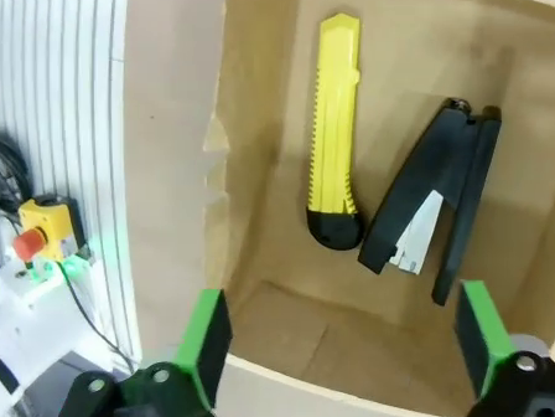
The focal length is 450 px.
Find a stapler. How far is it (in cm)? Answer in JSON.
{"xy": [435, 204], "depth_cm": 25.5}
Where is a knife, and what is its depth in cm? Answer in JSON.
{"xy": [336, 128], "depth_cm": 26.2}
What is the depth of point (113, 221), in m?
0.546
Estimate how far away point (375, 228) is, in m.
0.263
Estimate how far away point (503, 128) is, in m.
0.246
